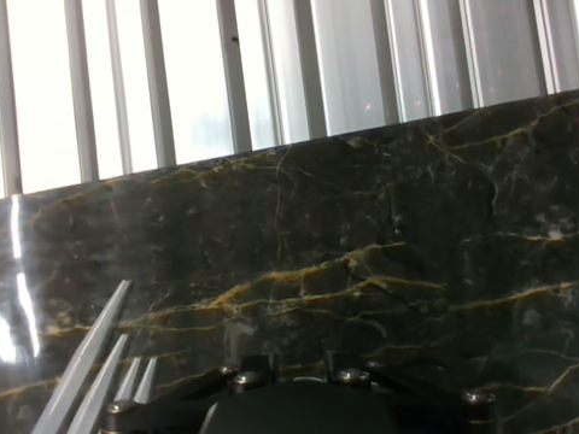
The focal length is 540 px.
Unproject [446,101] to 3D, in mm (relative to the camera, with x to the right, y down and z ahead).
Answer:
(81, -59, 277)

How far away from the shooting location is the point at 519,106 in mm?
274

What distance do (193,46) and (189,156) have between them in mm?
58

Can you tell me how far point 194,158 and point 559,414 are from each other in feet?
0.727

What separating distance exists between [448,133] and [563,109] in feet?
0.196

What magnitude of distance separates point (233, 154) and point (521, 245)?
0.152 metres

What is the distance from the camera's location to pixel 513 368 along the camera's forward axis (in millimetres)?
267

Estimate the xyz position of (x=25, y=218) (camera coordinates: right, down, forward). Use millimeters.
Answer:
(-133, 1, 282)

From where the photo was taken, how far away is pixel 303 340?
0.893 ft

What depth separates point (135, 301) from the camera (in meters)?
0.277

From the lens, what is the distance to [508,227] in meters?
0.271

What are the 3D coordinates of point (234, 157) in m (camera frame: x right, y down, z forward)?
(-0.028, -0.031, 0.279)

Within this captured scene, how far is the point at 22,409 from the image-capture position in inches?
10.87

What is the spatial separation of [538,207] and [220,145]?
0.164 meters

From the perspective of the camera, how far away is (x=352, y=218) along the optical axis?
0.275 metres

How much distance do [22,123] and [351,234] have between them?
179mm

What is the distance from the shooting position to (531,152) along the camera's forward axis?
0.894ft

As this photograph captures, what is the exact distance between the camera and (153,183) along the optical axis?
28.0 cm
